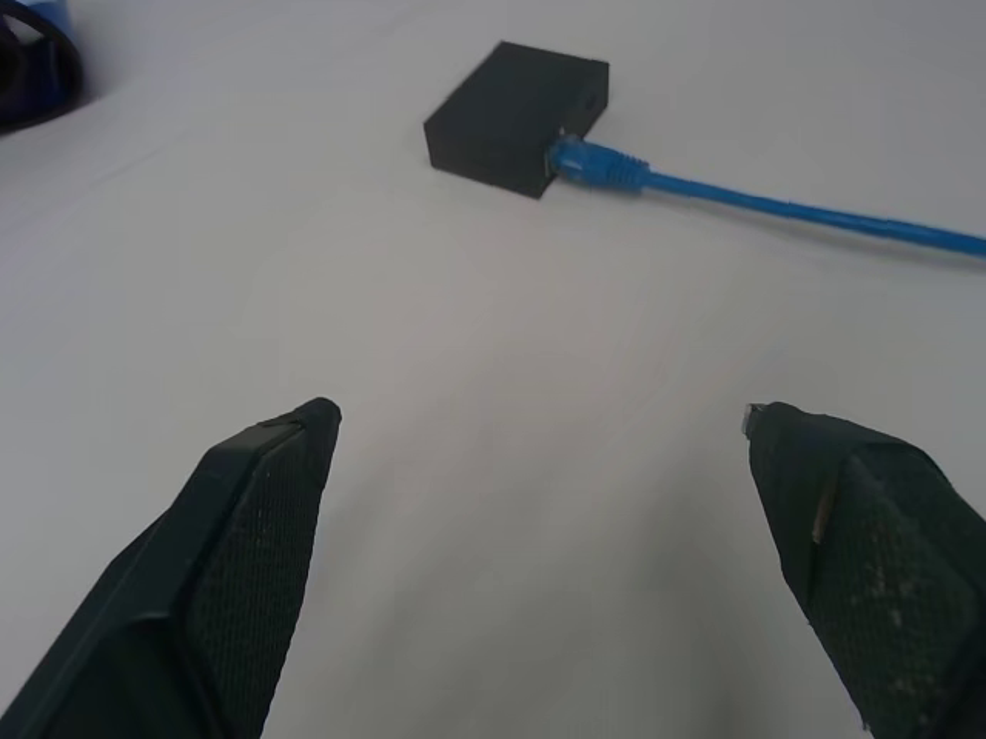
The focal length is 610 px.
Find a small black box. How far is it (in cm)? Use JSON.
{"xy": [529, 96], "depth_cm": 21.8}
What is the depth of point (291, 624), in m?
0.079
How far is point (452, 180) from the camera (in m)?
0.221
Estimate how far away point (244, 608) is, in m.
0.066
